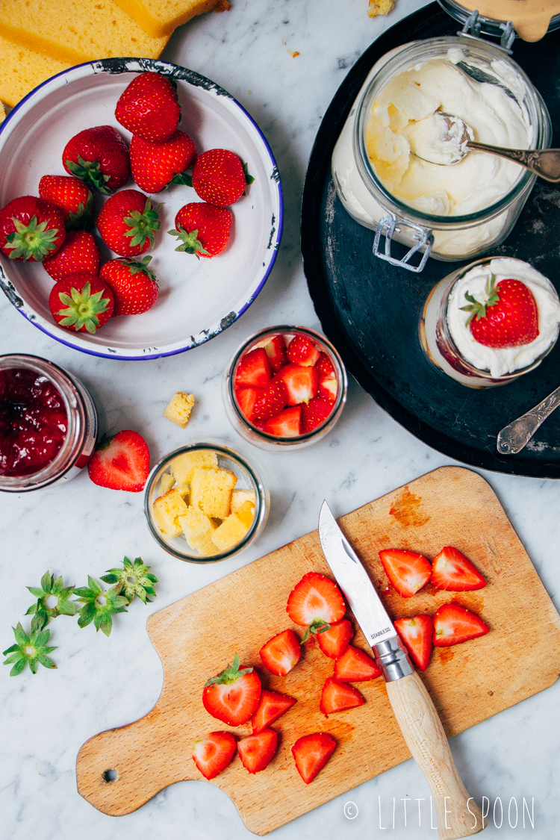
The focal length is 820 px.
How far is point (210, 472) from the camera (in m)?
0.459
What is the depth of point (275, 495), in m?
0.481
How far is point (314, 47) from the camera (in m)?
0.470
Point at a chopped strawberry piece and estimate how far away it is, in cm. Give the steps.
Location: (417, 638)
Edges: (411, 617), (425, 670)
Apparent size = sqrt((425 - 411)^2 + (670 - 617)^2) = 55 px
Actual size ≈ 3.1 cm
Depth = focal length * actual size / apparent size = 820 * 3.1 / 55 = 46.2 cm
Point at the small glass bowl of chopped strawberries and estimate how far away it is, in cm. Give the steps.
Location: (284, 387)
Edges: (240, 434), (328, 341)
Apparent size = sqrt((328 - 240)^2 + (434 - 341)^2) = 128 px
Actual size ≈ 7.0 cm
Depth = focal length * actual size / apparent size = 820 * 7.0 / 128 = 44.8 cm
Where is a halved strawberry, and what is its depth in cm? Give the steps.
Location: (233, 694)
Edges: (219, 720), (246, 667)
Apparent size = sqrt((246 - 219)^2 + (720 - 667)^2) = 59 px
Actual size ≈ 3.3 cm
Depth = focal length * actual size / apparent size = 820 * 3.3 / 59 = 45.9 cm
